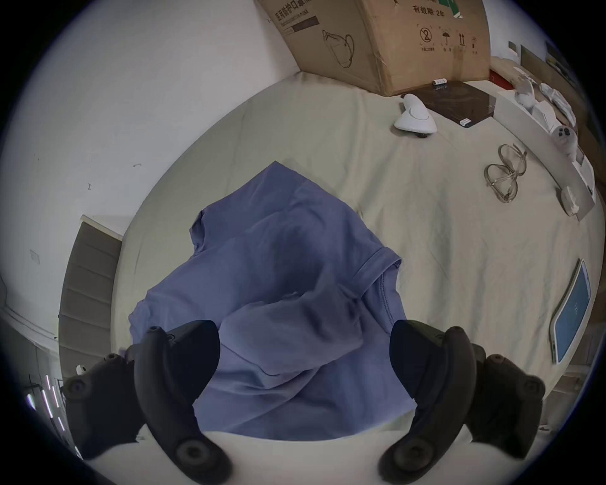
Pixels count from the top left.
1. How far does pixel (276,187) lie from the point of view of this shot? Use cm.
24.7 cm
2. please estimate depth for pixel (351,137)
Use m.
0.249 m
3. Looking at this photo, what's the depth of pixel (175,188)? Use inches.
19.5 in
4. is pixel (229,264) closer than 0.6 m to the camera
yes
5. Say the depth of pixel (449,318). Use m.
0.119 m
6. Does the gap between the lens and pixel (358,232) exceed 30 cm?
no
